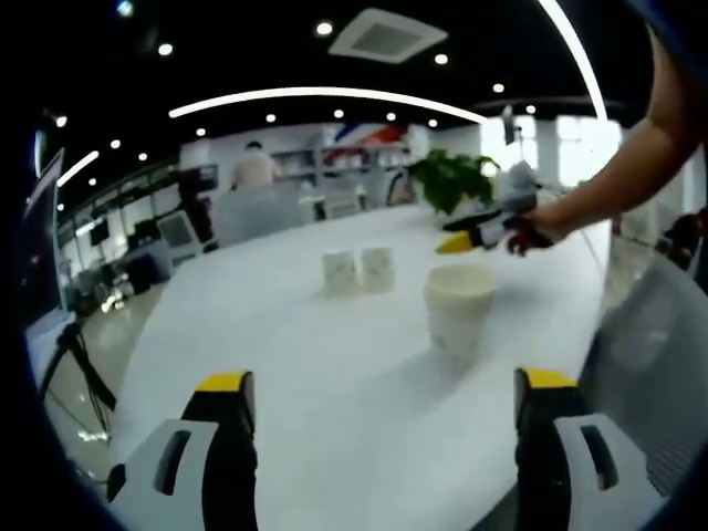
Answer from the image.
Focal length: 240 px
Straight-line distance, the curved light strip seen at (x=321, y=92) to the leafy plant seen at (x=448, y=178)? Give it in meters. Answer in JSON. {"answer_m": 3.622}
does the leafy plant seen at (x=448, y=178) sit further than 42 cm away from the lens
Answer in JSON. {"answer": true}
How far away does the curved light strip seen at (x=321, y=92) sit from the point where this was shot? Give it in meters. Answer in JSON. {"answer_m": 2.925}
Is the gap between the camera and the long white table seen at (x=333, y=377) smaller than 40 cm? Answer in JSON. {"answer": true}
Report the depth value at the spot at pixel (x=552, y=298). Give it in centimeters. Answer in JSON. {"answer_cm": 34.2}
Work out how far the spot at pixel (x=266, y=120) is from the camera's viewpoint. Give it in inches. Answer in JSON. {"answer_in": 155.0}
